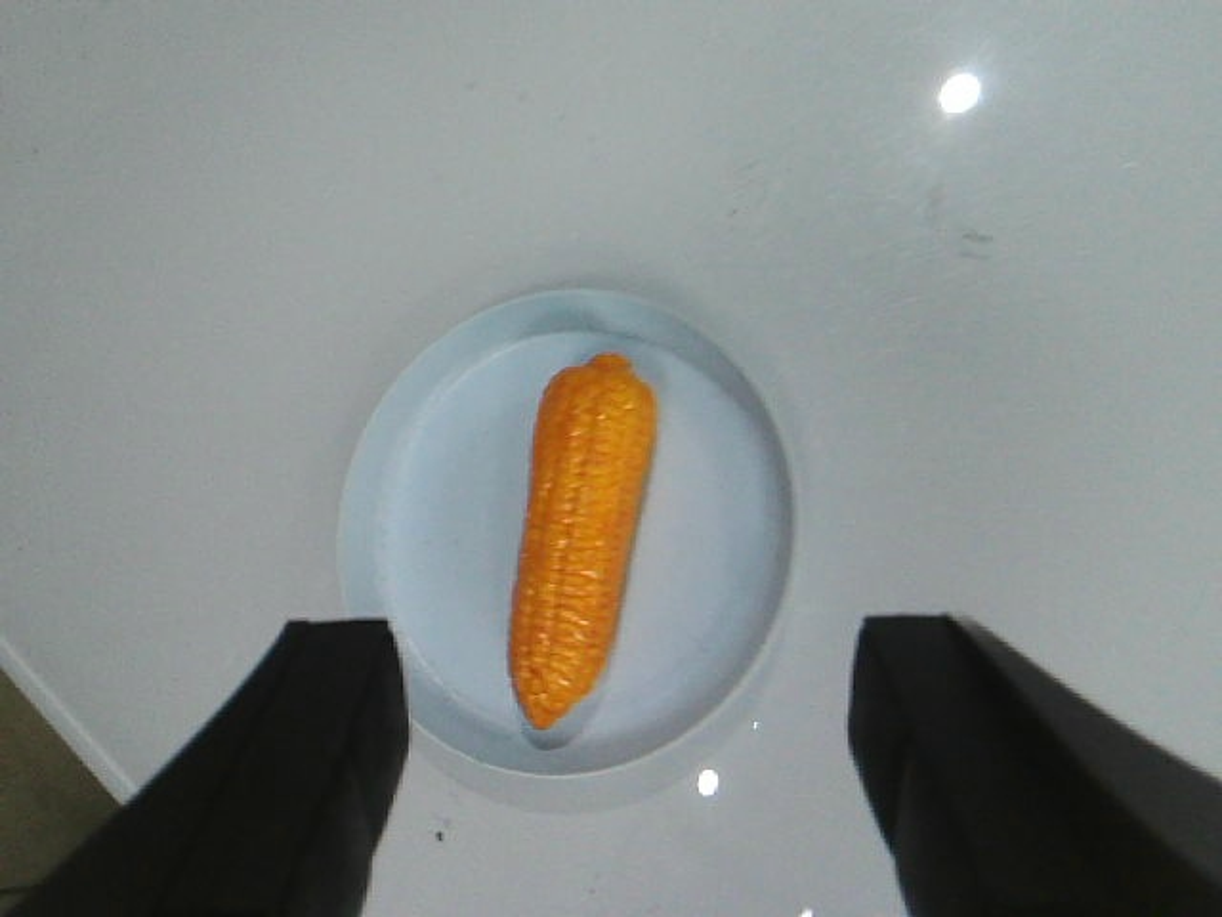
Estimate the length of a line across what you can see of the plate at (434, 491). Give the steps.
Real span ≈ 18.6 cm
Edges: (452, 331), (687, 732)
Apparent span = √((687 − 452)² + (732 − 331)²) = 465 px
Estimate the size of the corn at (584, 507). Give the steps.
Real span ≈ 13.5 cm
Edges: (558, 719), (604, 353)
Apparent span = √((604 − 558)² + (719 − 353)²) = 369 px
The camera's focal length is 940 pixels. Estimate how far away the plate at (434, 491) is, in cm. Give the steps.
Depth = focal length × real span / apparent span = 940 × 18.6 / 465 = 37.6 cm
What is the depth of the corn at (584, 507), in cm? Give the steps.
Depth = focal length × real span / apparent span = 940 × 13.5 / 369 = 34.4 cm
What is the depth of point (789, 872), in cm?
34.0
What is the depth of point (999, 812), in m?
0.081
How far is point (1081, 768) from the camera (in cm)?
8.0
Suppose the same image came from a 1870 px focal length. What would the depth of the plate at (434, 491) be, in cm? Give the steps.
Depth = focal length × real span / apparent span = 1870 × 18.6 / 465 = 74.8 cm
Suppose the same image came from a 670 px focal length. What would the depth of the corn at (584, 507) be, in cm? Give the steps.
Depth = focal length × real span / apparent span = 670 × 13.5 / 369 = 24.5 cm
